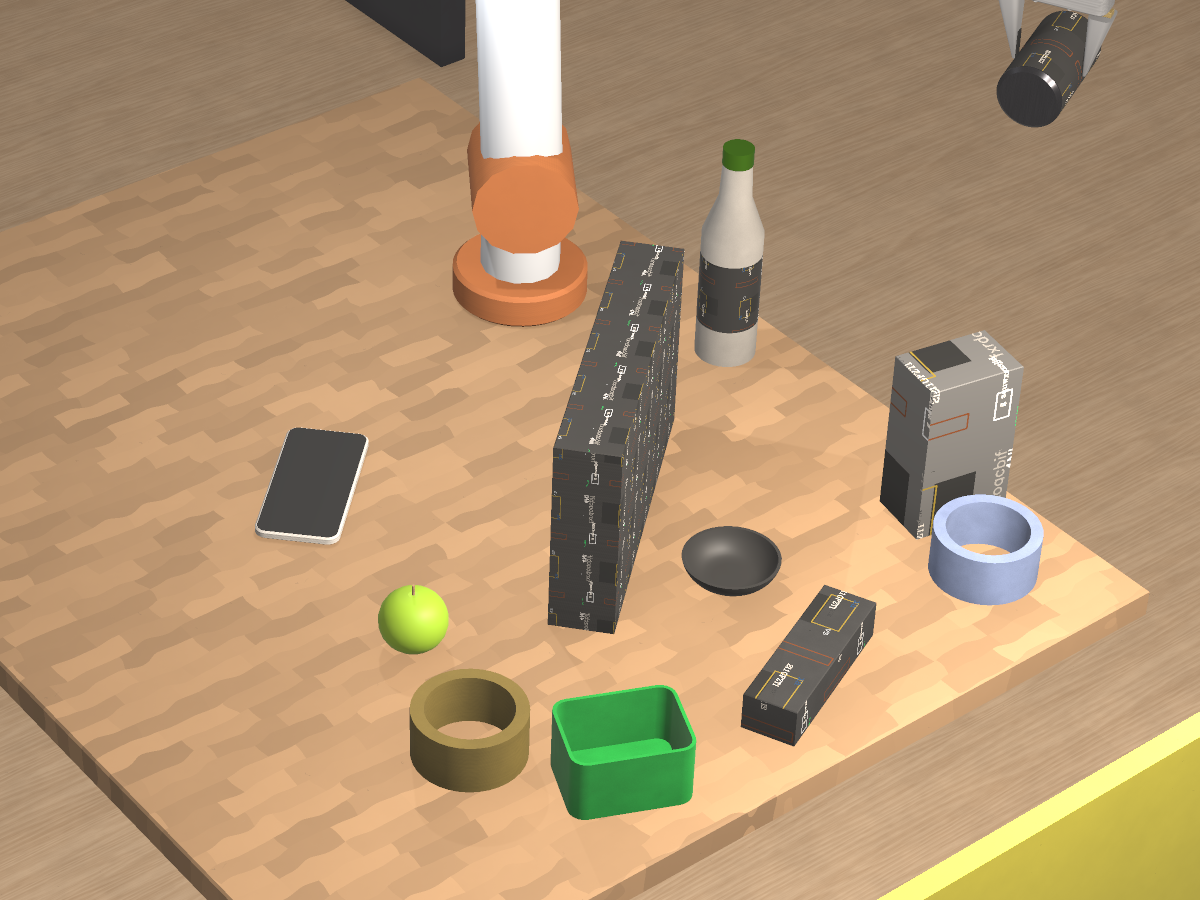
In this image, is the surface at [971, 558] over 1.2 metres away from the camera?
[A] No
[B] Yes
B

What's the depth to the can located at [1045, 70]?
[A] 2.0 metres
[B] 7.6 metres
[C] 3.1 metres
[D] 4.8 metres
C

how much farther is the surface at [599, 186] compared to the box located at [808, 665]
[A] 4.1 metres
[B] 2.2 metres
B

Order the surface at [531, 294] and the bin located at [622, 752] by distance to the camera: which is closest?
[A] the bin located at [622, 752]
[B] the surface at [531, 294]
A

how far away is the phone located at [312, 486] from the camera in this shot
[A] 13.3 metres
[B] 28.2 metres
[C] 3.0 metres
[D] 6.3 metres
C

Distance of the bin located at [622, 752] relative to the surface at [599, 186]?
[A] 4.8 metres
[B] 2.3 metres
B

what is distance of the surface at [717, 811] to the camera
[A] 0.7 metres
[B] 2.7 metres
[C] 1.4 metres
B

